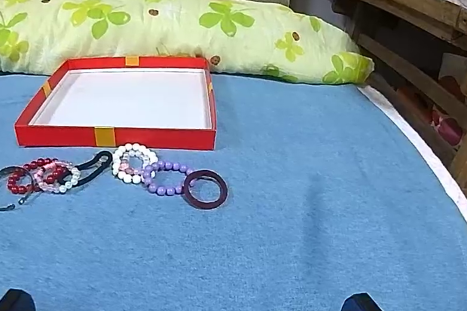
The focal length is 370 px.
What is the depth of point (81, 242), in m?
0.342
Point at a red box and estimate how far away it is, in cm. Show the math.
Position in the image: (119, 114)
Endpoints: (30, 100), (215, 104)
Size in pixels = √((215 - 30)² + (104 - 100)²) = 185 px
True size ≈ 28.6 cm
Distance from the camera = focal length · true size / size in pixels = 370 · 28.6 / 185 = 57.2 cm
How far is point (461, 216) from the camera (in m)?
0.397
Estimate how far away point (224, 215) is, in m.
0.377
